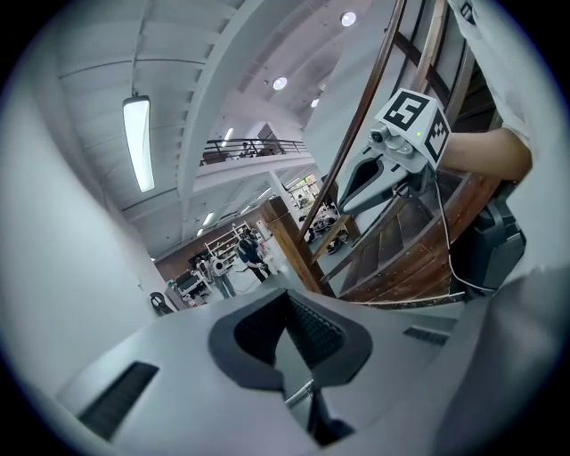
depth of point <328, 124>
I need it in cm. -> 163 centimetres.
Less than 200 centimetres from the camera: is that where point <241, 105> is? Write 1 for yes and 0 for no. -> 0
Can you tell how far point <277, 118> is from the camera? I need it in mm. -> 5179 millimetres.
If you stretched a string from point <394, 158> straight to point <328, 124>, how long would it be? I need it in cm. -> 207 centimetres.
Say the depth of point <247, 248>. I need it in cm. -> 277 centimetres.
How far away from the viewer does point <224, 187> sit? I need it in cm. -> 368 centimetres.
